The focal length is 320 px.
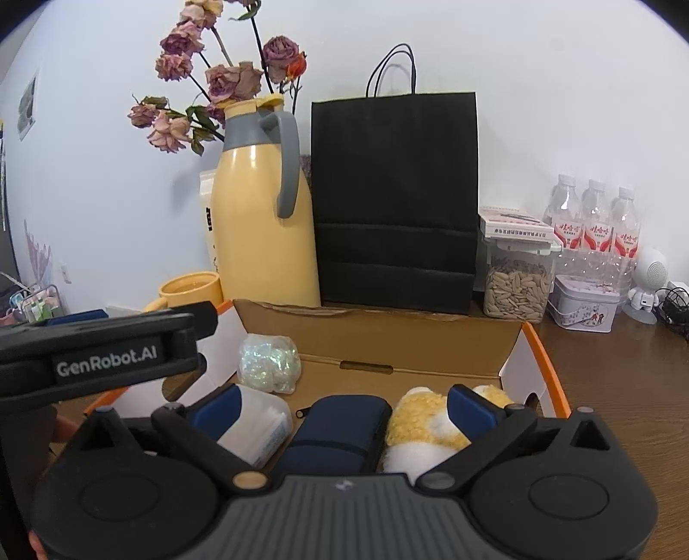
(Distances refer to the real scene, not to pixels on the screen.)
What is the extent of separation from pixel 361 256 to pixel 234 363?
0.254m

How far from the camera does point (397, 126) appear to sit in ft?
1.309

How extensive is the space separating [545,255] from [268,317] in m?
0.376

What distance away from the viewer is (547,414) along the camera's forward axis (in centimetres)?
18.5

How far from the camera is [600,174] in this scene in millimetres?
394

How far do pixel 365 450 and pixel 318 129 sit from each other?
447 mm

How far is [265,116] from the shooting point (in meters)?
0.334

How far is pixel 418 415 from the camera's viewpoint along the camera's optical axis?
0.201 m

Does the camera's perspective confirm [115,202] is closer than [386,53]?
No

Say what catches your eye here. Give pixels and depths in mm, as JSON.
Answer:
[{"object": "tin", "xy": [586, 308], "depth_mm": 376}, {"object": "orange-edged cardboard box", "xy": [388, 328], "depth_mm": 324}, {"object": "navy pouch", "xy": [340, 435], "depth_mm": 218}, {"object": "seed jar", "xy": [517, 280], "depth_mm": 407}, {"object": "iridescent bag", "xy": [269, 364], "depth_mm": 285}, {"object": "black paper bag", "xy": [394, 203], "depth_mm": 446}]

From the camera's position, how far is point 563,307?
0.398 metres

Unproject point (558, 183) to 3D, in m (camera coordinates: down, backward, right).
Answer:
(-0.213, -0.418, 0.356)

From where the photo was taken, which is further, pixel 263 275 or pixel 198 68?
pixel 198 68

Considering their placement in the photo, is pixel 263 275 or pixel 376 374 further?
pixel 263 275

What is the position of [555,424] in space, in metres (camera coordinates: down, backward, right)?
(0.034, -0.076, 0.062)

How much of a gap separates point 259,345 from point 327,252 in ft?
0.837

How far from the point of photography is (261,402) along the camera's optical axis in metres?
0.239

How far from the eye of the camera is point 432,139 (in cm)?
38.5
